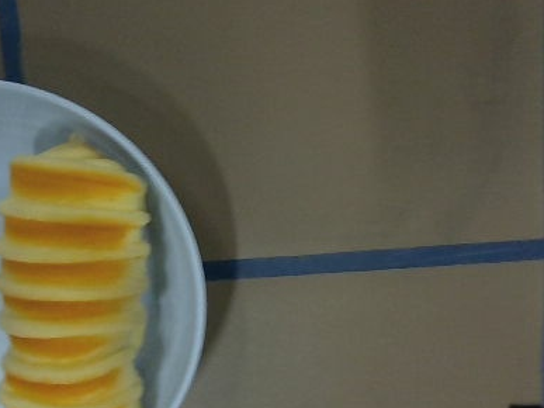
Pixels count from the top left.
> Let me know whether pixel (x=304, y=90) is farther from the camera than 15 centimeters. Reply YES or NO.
YES
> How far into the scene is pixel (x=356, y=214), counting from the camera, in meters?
The depth is 0.307 meters.
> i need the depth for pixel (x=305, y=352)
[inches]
12.7 inches or so.
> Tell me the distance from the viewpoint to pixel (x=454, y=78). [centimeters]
29.3 centimeters or so.
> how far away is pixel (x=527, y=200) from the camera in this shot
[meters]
Somewhere near 0.303 meters.
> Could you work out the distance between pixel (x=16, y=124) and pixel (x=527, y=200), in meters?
It's about 0.236 meters.
